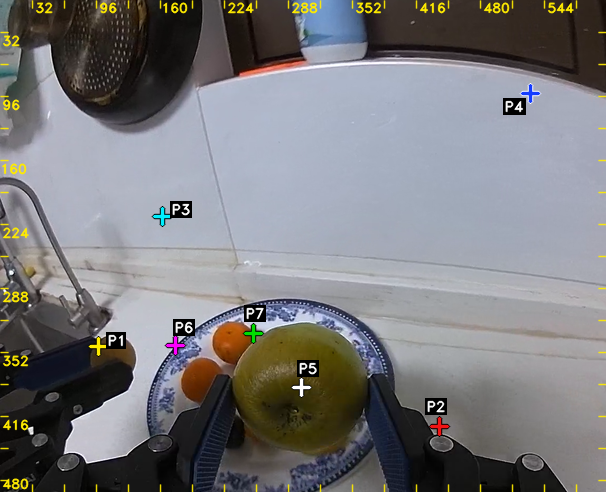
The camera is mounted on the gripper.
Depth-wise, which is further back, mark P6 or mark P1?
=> mark P6
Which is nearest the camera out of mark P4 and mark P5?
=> mark P5
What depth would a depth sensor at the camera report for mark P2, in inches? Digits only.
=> 8.1
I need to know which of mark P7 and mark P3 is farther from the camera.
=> mark P3
